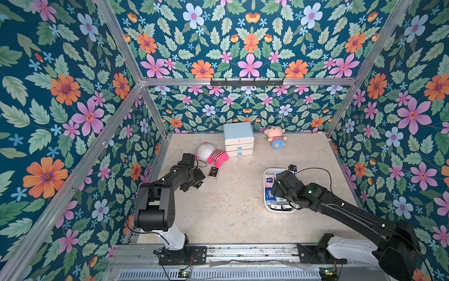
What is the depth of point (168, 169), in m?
1.045
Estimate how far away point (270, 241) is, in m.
0.793
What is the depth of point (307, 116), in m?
1.160
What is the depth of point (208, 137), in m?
1.218
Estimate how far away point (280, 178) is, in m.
0.620
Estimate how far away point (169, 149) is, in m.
1.146
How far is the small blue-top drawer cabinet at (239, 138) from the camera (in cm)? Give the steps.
Physical span ≈ 21.1 cm
Endpoints: (237, 122), (241, 155)
Span in pixels = √((241 − 237)² + (155 − 122)²) = 33 px
Focal length ≈ 170 px
Depth = focal length × physical span / span in pixels = 170 × 21.1 / 33 = 108.7 cm
